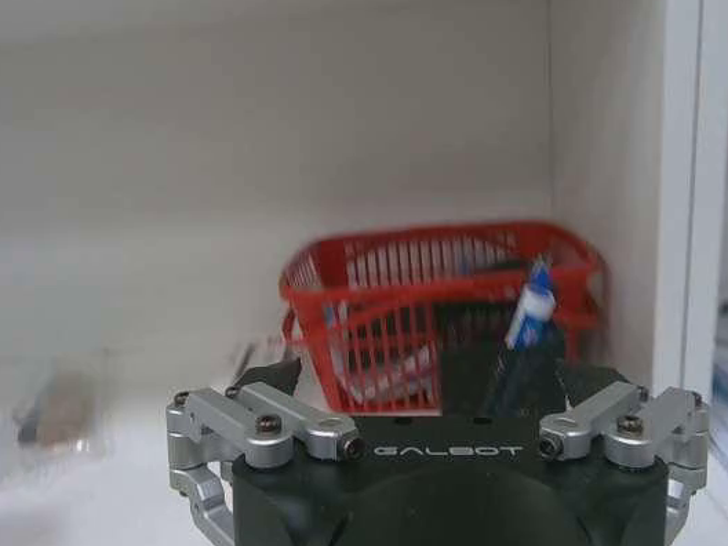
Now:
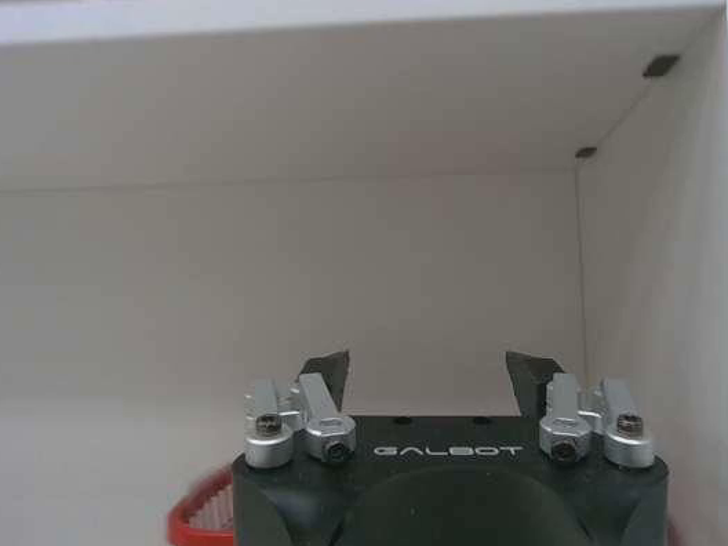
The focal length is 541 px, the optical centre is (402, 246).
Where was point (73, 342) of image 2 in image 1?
[135, 173]
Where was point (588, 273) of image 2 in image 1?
[555, 87]
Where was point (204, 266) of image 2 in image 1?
[235, 101]
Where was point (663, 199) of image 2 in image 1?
[616, 43]
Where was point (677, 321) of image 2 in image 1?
[617, 134]
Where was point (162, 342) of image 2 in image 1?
[211, 167]
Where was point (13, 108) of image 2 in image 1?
out of view
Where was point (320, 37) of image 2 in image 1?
out of view
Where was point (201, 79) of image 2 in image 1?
out of view
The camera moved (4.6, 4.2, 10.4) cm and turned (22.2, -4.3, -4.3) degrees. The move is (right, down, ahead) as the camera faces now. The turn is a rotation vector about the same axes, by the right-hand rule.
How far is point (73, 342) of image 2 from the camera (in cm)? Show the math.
In image 1: (135, 173)
Lens distortion: small
Without the rotation = (135, 173) rotated by (-22.2, 4.3, 4.3) degrees = (178, 366)
Shift in x = 178 − 73 = 105 px
Pixels from centre = 178 − 402 = -224 px
Depth = (focal length × move right − pixels from centre × move ahead) / shift = (541 × 4.6 − (-224) × 10.4) / 105 = (2488.6 − (-2329.6)) / 105 = 4818.2 / 105 = 45.9 cm
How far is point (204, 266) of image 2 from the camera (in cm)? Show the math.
In image 1: (235, 101)
Lens distortion: small
Without the rotation = (235, 101) rotated by (-22.2, 4.3, 4.3) degrees = (286, 305)
Shift in x = 286 − 204 = 82 px
Pixels from centre = 286 − 402 = -116 px
Depth = (focal length × move right − pixels from centre × move ahead) / shift = (541 × 4.6 − (-116) × 10.4) / 82 = (2488.6 − (-1206.4)) / 82 = 3695 / 82 = 45.1 cm
